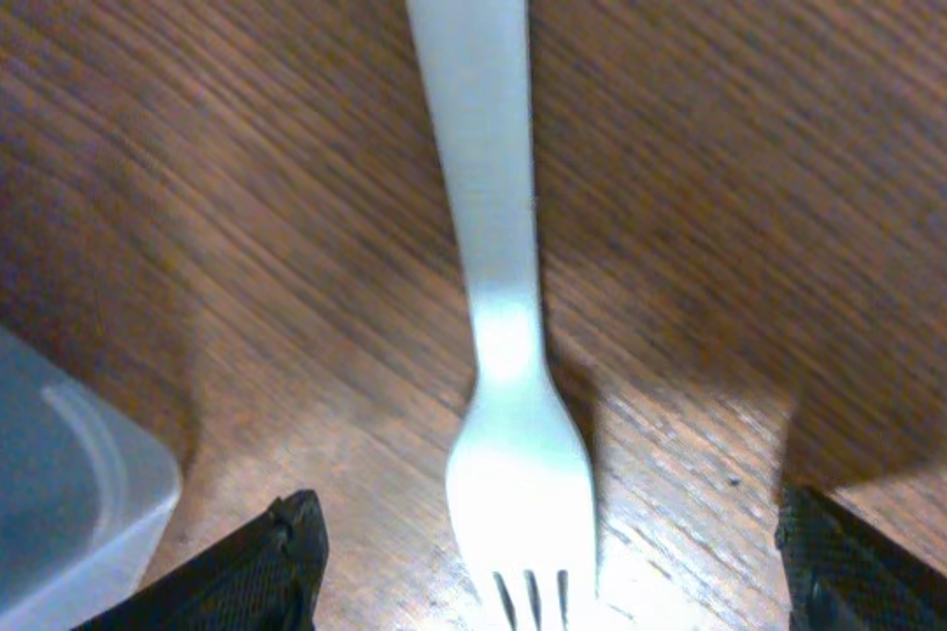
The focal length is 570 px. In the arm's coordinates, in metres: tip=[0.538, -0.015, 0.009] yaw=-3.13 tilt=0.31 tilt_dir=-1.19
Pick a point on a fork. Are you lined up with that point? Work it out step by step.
Fork: pixel (519, 474)
Going straight down, the gripper lands at: (539, 508)
Gap right in the picture ≈ -0.003 m
Gap up in the picture ≈ 0.006 m
Picture right, in the arm's axes = (cos(yaw), sin(yaw)) = (cos(-3.13), sin(-3.13)) = (-1.000, -0.012)
Picture up, in the arm's axes = (-sin(yaw), cos(yaw)) = (0.012, -1.000)
Move = gap right · picture right + gap up · picture up = -0.003 · (-1.000, -0.012) + 0.006 · (0.012, -1.000) = (0.003, -0.006) m
Target = tip + move = (0.538, -0.015) + (0.003, -0.006) = (0.541, -0.021) m
Distance to move = √(0.003² + (-0.006)²) = 0.007 m
Lined up (within 0.02 m)? 0.007 < 0.02, so yes
